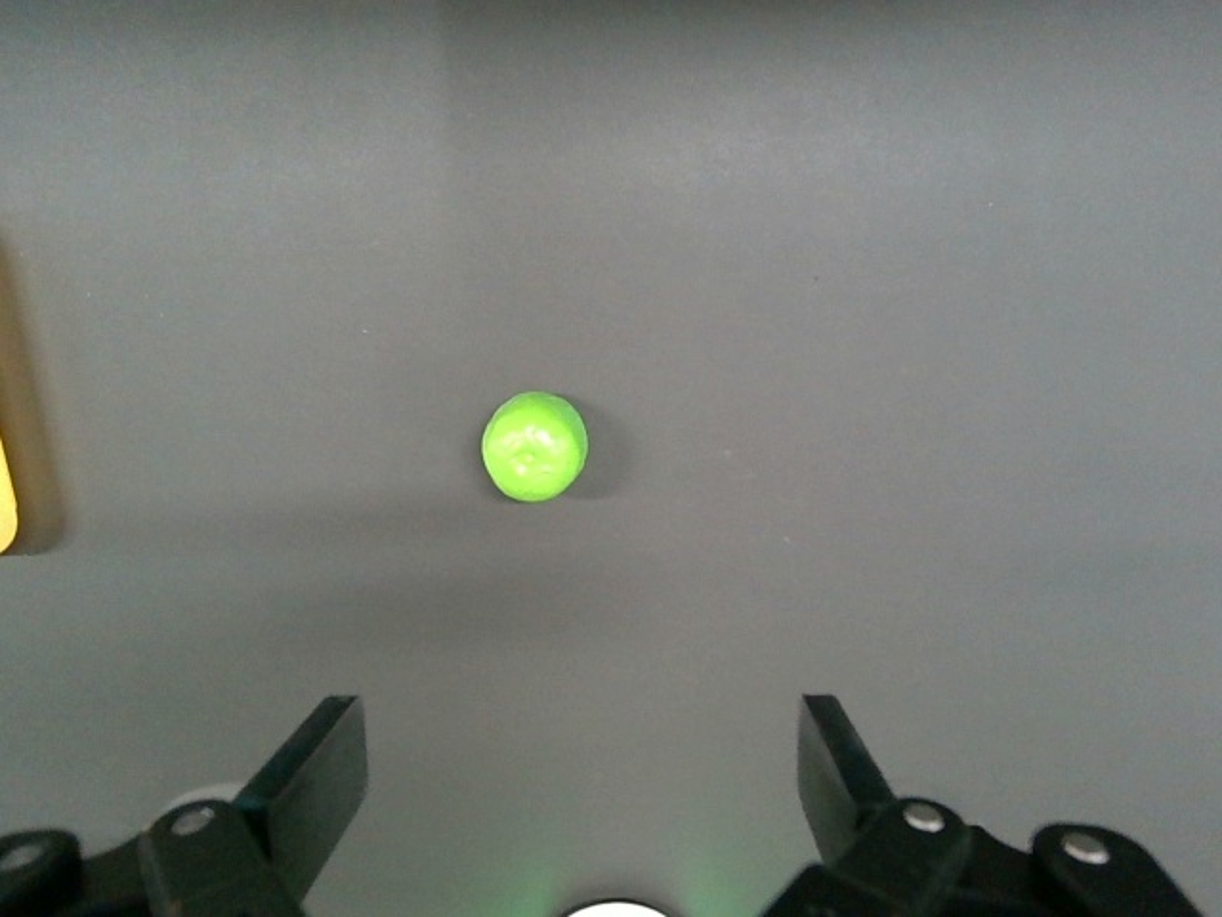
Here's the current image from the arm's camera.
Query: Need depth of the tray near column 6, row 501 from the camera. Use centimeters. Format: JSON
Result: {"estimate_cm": 56.3}
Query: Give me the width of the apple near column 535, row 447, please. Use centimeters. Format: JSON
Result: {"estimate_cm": 7.9}
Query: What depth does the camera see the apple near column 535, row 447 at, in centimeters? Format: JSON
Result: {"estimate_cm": 51.0}
